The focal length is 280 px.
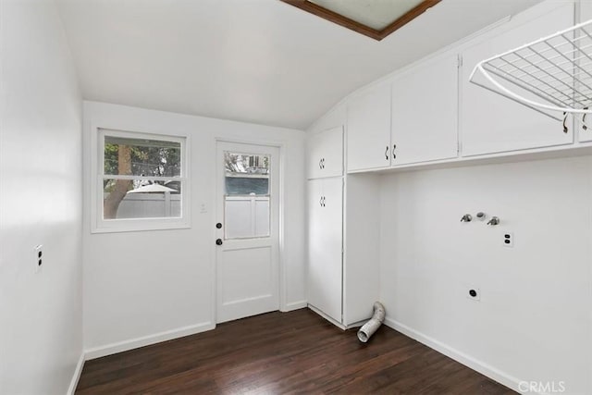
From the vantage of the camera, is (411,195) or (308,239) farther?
(308,239)

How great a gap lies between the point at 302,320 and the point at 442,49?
2882 millimetres

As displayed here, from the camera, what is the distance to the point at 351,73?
2531 millimetres

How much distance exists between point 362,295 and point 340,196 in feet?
3.55

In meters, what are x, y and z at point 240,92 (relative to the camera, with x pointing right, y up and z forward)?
(-0.52, 0.99, 2.67)

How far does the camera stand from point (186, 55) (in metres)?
2.13

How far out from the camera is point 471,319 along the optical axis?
231 cm

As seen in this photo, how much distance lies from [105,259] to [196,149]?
4.29ft

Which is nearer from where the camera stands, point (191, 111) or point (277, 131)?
point (191, 111)

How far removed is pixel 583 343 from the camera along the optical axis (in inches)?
68.4

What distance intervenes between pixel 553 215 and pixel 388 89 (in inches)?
59.5

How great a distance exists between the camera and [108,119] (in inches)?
100

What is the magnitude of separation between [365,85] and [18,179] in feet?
8.49

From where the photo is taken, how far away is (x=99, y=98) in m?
2.47

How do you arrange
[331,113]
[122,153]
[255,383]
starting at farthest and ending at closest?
[331,113]
[122,153]
[255,383]

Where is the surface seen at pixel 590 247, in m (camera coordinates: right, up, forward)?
(1.77, -0.30, 1.71)

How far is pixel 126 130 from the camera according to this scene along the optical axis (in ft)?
8.70

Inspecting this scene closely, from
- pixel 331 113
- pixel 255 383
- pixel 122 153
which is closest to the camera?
pixel 255 383

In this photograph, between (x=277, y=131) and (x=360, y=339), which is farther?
(x=277, y=131)

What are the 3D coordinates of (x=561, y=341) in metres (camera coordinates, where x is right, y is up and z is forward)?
(1.71, -0.93, 1.83)

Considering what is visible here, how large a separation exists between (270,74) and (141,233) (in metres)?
1.88

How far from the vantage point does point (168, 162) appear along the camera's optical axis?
2883 millimetres

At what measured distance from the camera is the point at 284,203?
344 cm
